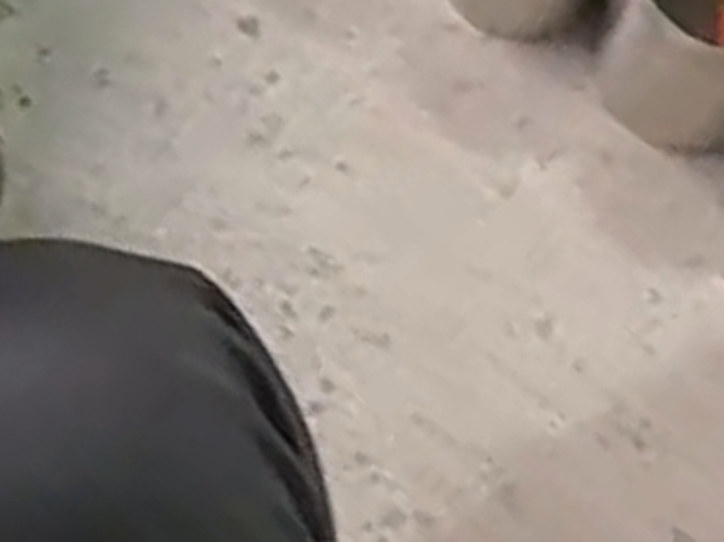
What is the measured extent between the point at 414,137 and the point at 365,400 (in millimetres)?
162

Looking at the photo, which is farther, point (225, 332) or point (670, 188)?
point (670, 188)

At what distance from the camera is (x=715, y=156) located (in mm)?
921

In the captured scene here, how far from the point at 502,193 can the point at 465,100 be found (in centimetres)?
6.1

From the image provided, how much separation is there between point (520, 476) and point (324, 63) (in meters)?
0.27

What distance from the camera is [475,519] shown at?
0.87 meters

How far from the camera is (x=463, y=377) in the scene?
0.89 m

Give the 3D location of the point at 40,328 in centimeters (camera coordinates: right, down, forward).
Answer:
(-7.9, 1.4, 37.5)

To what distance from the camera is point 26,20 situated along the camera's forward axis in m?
0.93

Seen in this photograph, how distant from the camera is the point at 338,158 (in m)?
0.92

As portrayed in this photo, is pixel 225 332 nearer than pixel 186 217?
Yes

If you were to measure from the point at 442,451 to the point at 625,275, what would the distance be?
14.9 cm

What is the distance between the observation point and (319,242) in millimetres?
905

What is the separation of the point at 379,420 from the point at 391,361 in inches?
1.39

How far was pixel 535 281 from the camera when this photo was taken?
90.0 centimetres

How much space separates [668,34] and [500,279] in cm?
17.4

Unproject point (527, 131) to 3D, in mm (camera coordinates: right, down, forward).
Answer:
(99, -83, 901)

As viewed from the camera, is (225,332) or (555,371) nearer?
(225,332)

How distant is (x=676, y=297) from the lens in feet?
2.92

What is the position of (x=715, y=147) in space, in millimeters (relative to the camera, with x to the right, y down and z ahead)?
(213, -75, 917)

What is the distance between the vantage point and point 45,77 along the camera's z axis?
0.93 m
